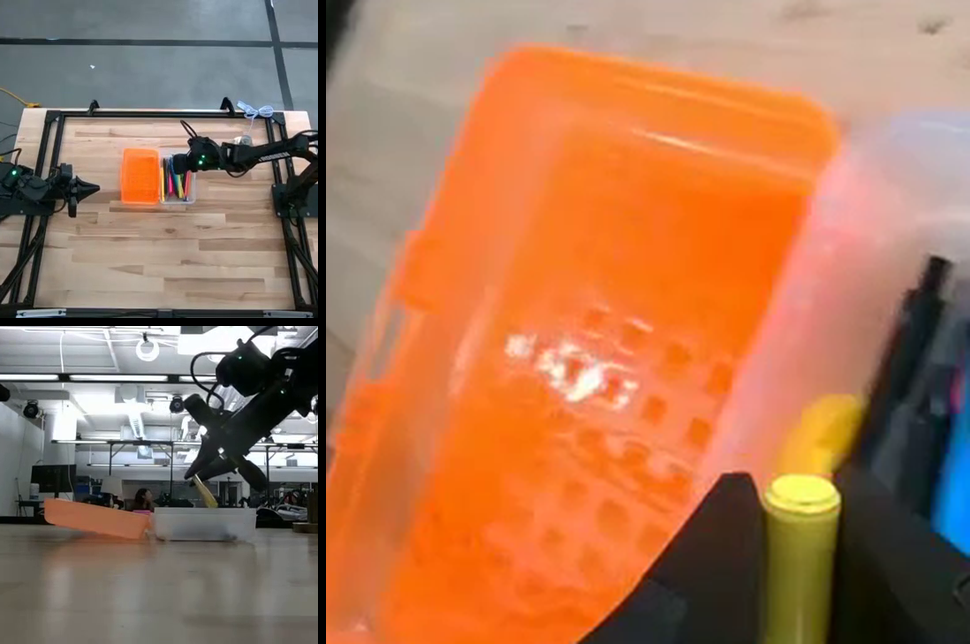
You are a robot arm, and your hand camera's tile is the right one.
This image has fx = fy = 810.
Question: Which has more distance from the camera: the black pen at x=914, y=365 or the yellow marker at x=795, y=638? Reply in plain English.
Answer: Of the yellow marker at x=795, y=638 and the black pen at x=914, y=365, the one with the larger depth is the black pen.

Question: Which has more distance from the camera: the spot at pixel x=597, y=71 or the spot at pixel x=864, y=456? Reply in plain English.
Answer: Of the spot at pixel x=864, y=456 and the spot at pixel x=597, y=71, the one with the larger depth is the spot at pixel x=597, y=71.

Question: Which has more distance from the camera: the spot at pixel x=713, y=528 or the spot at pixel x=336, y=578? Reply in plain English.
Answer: Of the spot at pixel x=336, y=578 and the spot at pixel x=713, y=528, the one with the larger depth is the spot at pixel x=336, y=578.

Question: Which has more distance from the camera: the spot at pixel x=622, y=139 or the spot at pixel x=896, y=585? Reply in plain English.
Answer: Of the spot at pixel x=896, y=585 and the spot at pixel x=622, y=139, the one with the larger depth is the spot at pixel x=622, y=139.

